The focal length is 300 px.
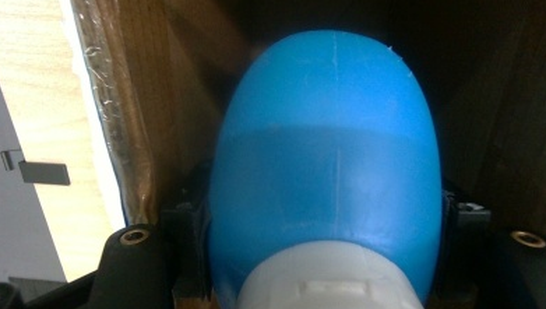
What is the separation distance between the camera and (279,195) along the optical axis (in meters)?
0.069

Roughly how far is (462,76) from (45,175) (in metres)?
0.337

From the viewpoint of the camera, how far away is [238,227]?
0.236ft

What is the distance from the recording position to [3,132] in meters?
0.979

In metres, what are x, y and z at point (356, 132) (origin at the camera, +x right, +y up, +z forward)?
(0.019, 0.005, 0.068)

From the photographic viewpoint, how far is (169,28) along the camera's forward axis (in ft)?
0.269

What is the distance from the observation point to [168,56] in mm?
81

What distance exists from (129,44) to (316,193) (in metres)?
0.050

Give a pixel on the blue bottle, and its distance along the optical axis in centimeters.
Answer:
[328, 162], 6.7 centimeters

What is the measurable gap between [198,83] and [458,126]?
9.2 cm

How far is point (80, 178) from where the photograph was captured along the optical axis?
0.284 m

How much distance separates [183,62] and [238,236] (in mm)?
55

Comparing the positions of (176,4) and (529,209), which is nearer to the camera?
(529,209)

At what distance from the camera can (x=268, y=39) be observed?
0.219 metres

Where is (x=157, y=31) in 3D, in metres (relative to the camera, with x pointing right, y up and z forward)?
(-0.028, 0.030, 0.075)

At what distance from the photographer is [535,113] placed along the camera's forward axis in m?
0.070

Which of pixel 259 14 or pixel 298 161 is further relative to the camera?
pixel 259 14

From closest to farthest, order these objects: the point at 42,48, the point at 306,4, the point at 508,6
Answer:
the point at 508,6
the point at 306,4
the point at 42,48
